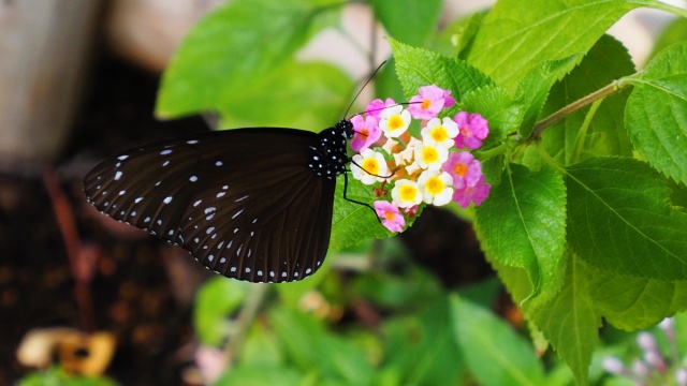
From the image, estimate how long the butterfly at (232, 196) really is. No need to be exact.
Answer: 3 in.
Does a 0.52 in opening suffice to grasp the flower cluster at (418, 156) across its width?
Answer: No.
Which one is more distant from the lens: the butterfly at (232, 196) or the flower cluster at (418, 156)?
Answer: The butterfly.
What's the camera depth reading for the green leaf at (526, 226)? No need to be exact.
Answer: 9 in.
